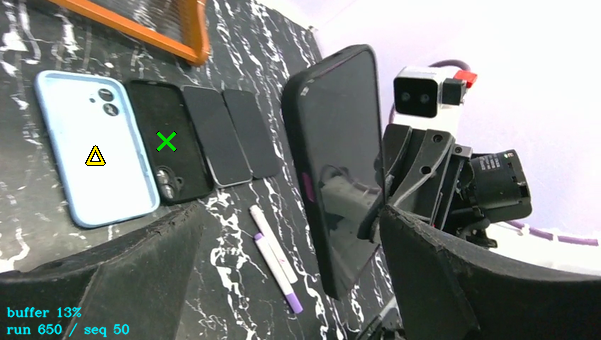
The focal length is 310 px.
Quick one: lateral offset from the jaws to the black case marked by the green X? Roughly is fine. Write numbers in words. Fifteen centimetres left
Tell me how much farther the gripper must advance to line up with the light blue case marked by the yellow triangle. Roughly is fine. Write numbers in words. Twelve centimetres
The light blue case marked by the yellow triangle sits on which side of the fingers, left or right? Left
